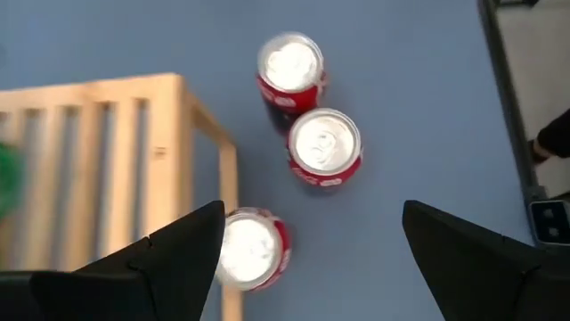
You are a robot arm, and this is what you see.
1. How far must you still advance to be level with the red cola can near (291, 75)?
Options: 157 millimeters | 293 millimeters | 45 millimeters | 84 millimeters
157 millimeters
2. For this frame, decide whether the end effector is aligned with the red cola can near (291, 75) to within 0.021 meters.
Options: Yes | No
No
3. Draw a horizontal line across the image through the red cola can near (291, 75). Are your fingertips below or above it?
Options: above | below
below
